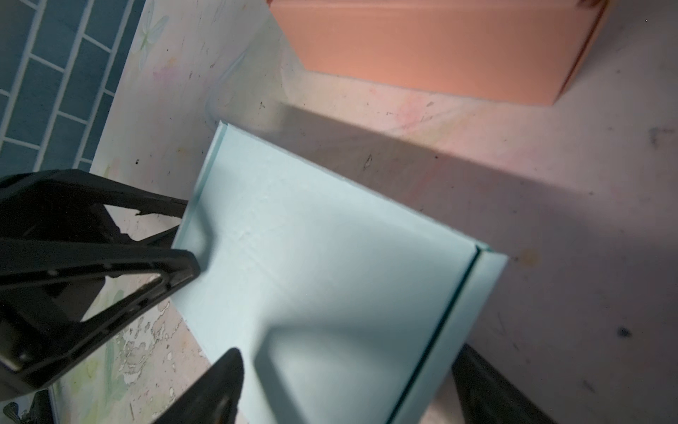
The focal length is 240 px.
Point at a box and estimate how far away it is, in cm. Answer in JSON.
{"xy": [505, 50], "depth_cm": 8.4}
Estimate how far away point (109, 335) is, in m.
0.114
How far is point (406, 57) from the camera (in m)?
0.111
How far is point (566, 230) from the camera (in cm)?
9.0
